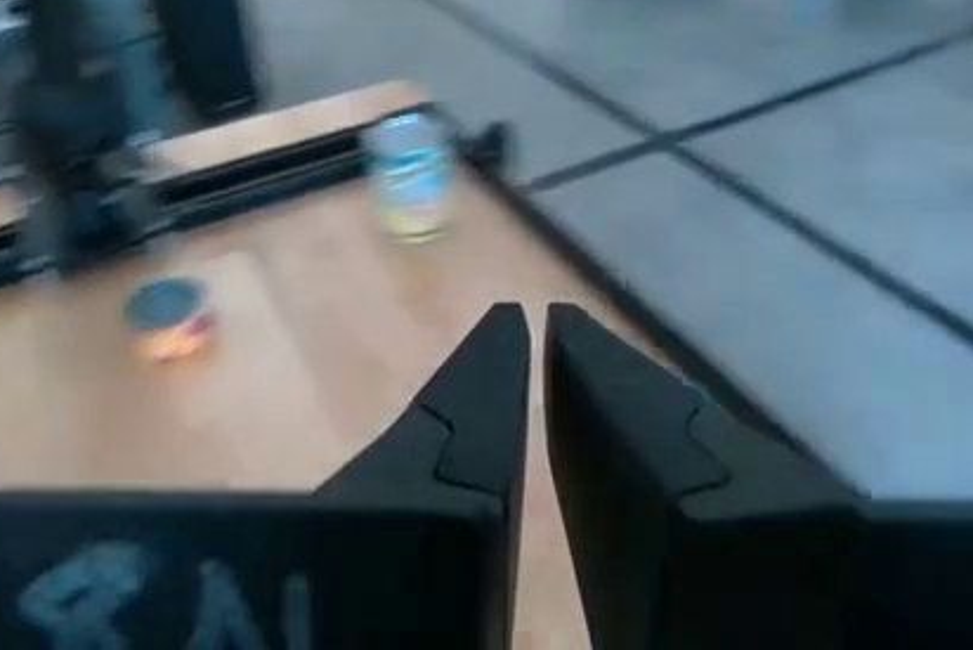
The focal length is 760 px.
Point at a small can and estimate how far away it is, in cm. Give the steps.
Location: (405, 140)
Opposite edges: (399, 114), (424, 239)
Span in the image = sqrt((424 - 399)^2 + (239 - 114)^2) = 127 px
Actual span: about 11.8 cm
Depth = focal length * actual span / span in the image = 760 * 11.8 / 127 = 70.6 cm
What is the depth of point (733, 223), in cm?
218.7
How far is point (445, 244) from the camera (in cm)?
71.2
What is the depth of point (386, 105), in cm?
94.3
